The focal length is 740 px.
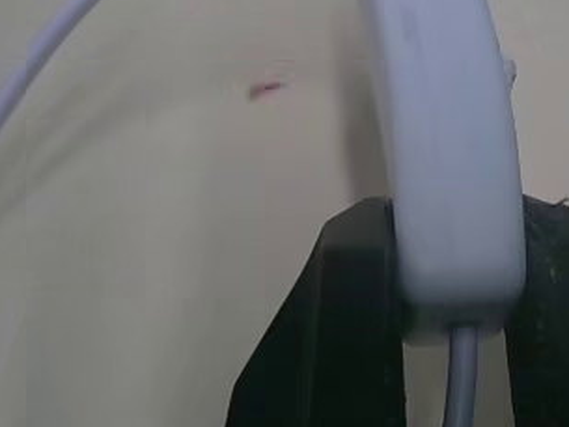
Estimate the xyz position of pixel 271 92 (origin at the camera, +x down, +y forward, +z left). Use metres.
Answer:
(-0.025, 0.150, 0.002)

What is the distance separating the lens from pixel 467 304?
2.93 inches

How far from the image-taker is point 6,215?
151 millimetres

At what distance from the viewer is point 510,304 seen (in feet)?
0.246

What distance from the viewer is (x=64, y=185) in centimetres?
15.1

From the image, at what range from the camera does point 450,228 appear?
7.3 cm

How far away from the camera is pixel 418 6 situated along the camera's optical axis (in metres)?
0.082

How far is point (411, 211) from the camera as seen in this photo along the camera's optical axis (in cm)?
7.5

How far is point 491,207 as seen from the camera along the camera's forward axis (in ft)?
0.241

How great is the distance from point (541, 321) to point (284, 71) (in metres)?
0.094

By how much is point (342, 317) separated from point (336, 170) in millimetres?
71

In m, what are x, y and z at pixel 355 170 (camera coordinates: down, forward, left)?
(-0.008, 0.138, -0.014)

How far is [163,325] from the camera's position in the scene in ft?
0.436

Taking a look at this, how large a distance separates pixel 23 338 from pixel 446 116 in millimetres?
93

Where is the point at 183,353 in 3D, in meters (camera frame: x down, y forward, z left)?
(0.023, 0.130, 0.016)

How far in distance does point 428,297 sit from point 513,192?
0.046ft
